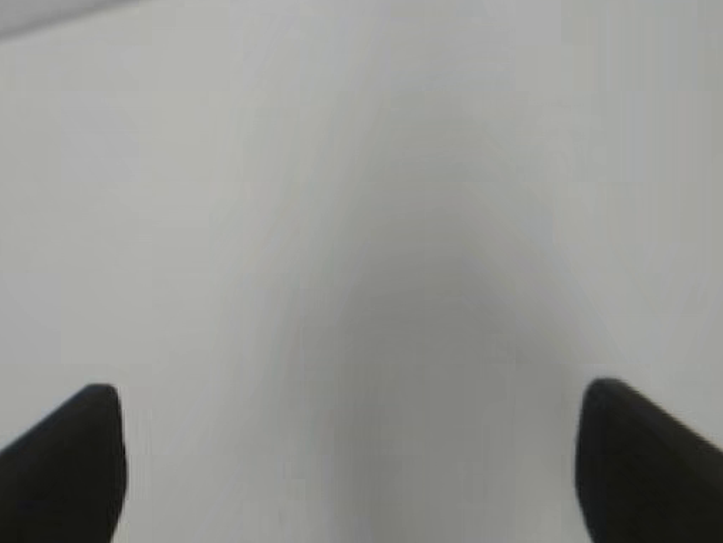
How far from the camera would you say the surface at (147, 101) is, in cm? About 42.6 cm from the camera.
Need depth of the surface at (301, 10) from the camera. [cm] I'd say 41.5 cm.
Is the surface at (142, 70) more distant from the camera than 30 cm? yep
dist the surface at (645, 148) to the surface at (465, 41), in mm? Roughly 111 mm.
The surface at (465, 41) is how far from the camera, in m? 0.373 m.
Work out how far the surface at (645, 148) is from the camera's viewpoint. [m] Somewhere near 0.324 m.
